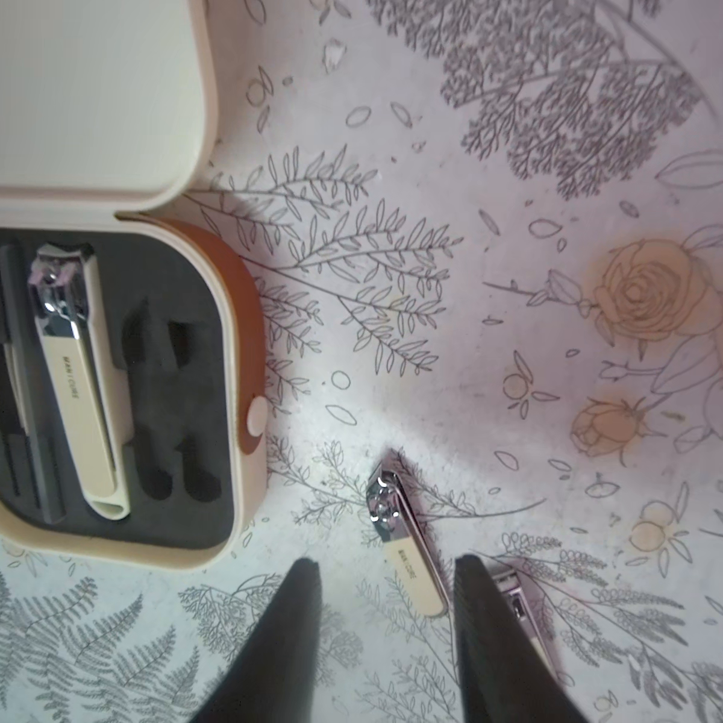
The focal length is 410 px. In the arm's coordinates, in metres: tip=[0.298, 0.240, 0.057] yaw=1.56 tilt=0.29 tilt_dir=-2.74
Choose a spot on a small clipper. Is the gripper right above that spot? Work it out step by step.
Small clipper: at (404, 549)
Spot straight below the gripper: (400, 505)
Gap right in the image ≈ 0.001 m
Gap up in the image ≈ -0.016 m
Image right, in the arm's axes = (cos(yaw), sin(yaw)) = (cos(1.56), sin(1.56)) = (0.011, 1.000)
Image up, in the arm's axes = (-sin(yaw), cos(yaw)) = (-1.000, 0.011)
Move = gap right * image right + gap up * image up = 0.001 * (0.011, 1.000) + (-0.016) * (-1.000, 0.011) = (0.016, 0.001) m
New position = tip + move = (0.298, 0.240) + (0.016, 0.001) = (0.314, 0.241) m
Length of the move = sqrt(0.016^2 + 0.001^2) = 0.016 m
Lined up (within 0.02 m)? 0.016 < 0.02, so yes
